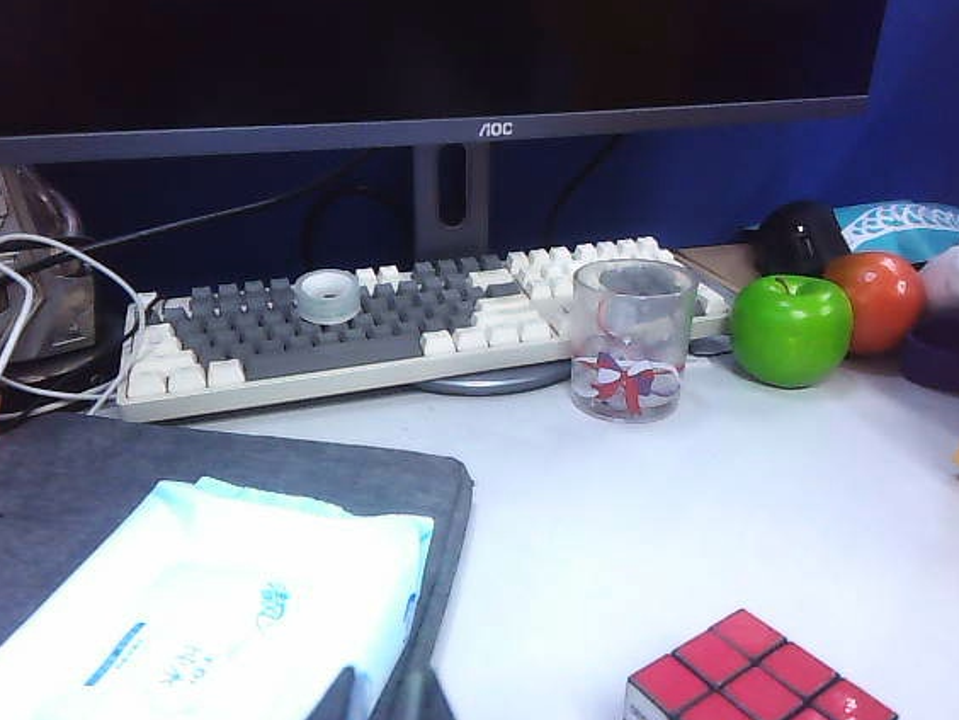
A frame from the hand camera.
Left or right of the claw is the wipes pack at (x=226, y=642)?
Relative to my fingers, the wipes pack at (x=226, y=642) is on my left.

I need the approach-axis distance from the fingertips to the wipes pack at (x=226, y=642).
The along-axis distance from the fingertips to the wipes pack at (x=226, y=642) works out to 10.7 centimeters.

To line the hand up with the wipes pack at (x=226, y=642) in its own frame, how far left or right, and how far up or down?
To center the wipes pack at (x=226, y=642) on the tool axis, the gripper moves 6.6 centimeters left and 11.4 centimeters down.

